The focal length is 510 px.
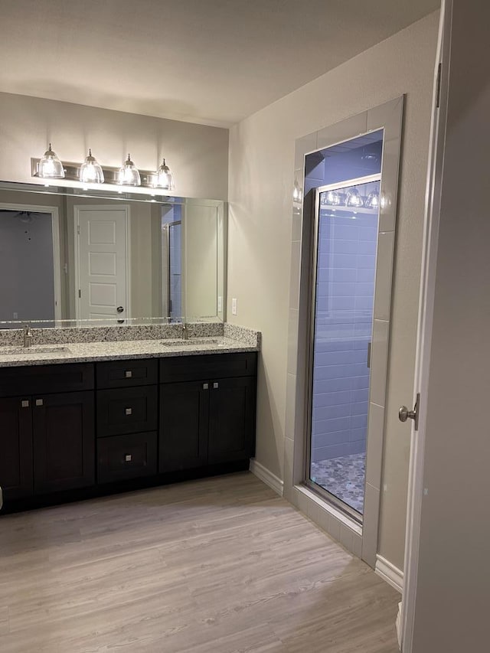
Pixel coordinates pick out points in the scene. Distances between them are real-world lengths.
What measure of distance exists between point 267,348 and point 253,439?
68 centimetres

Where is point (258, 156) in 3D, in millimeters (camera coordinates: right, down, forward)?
(90, -1144, 3408)

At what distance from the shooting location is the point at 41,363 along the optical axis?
113 inches

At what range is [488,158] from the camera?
1137 mm

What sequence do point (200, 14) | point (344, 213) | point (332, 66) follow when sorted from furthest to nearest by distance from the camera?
point (344, 213) → point (332, 66) → point (200, 14)

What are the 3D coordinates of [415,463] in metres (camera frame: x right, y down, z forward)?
(0.49, 0.39, 1.46)

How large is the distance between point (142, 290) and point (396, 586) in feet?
7.96

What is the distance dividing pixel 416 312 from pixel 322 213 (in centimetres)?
108

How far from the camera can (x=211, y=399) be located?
340 cm

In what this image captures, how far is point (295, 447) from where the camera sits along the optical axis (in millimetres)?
3127

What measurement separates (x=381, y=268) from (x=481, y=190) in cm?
122

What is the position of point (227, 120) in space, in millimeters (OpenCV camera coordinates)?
(-121, -1449, 3562)

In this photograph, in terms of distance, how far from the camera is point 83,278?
3436 mm

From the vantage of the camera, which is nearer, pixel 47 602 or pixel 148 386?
pixel 47 602

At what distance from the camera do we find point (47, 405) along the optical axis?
9.57 feet

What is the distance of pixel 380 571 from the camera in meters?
2.40

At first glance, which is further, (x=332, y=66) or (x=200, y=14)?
(x=332, y=66)

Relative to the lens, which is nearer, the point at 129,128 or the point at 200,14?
the point at 200,14

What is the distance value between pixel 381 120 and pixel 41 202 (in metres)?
2.16

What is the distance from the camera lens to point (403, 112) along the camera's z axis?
87.3 inches

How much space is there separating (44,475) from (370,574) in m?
1.87

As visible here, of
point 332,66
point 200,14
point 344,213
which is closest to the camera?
point 200,14

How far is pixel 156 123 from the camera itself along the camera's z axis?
138 inches
